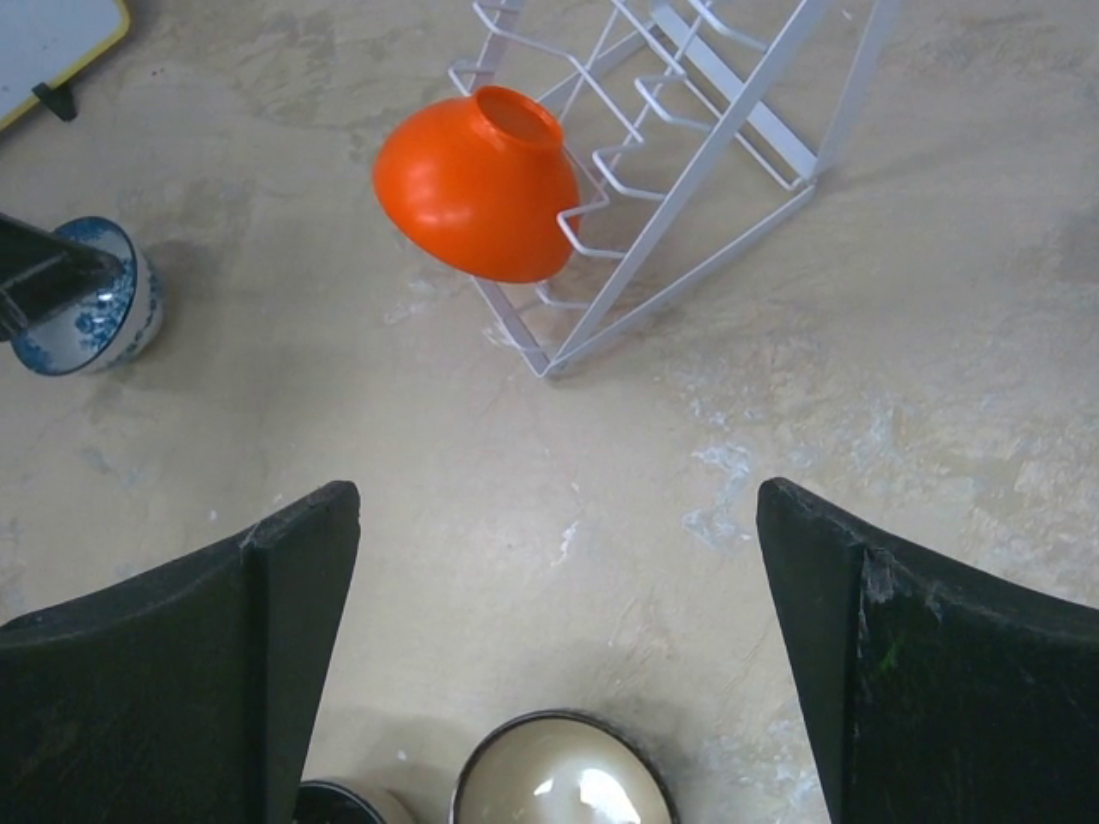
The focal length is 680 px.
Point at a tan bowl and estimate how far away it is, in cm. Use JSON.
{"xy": [555, 764], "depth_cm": 35.6}
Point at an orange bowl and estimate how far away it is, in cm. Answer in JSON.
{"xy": [474, 179], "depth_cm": 30.9}
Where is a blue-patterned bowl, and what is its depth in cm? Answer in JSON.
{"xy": [100, 333], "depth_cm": 48.5}
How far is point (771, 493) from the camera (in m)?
0.138
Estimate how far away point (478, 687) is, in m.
0.391
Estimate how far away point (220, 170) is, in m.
0.530
